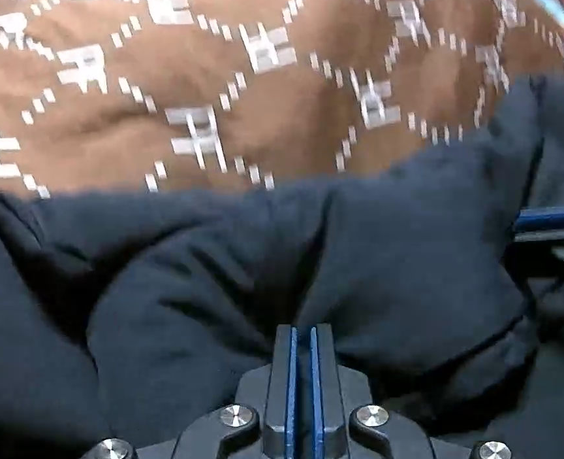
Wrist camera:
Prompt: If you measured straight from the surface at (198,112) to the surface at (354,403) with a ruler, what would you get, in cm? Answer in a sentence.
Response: The distance is about 14.8 cm.

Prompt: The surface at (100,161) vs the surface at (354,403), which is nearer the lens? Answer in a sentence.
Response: Pretty sure it's the surface at (354,403).

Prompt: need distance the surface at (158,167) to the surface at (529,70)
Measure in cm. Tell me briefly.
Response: Estimated: 25.9 cm.

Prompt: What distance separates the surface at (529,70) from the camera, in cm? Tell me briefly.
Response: Around 23.6 cm.

